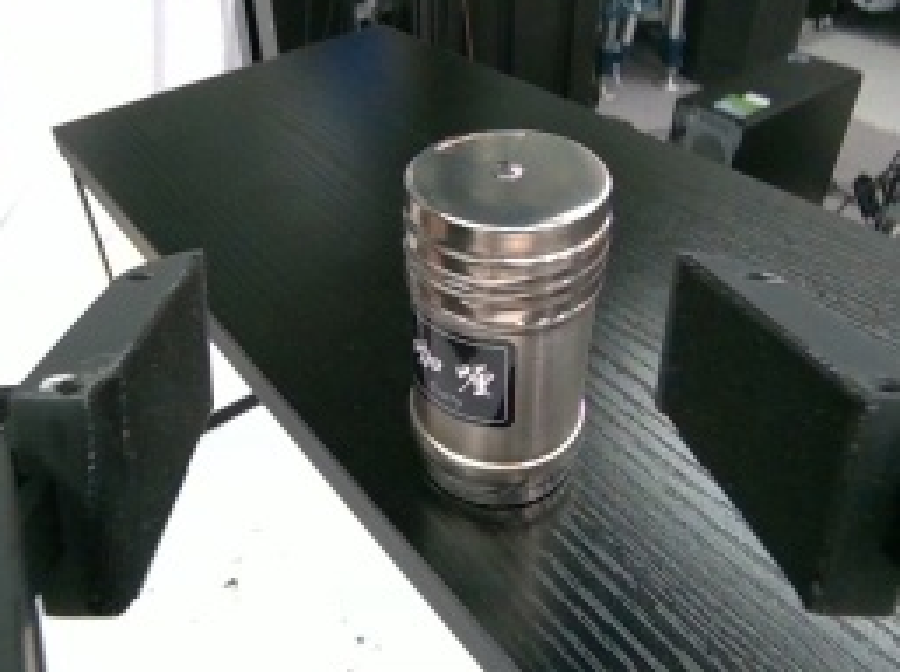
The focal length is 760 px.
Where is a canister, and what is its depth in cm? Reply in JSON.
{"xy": [506, 264], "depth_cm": 13.9}
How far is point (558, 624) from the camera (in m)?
0.157
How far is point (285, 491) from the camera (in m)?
0.452
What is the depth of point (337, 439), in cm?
20.1
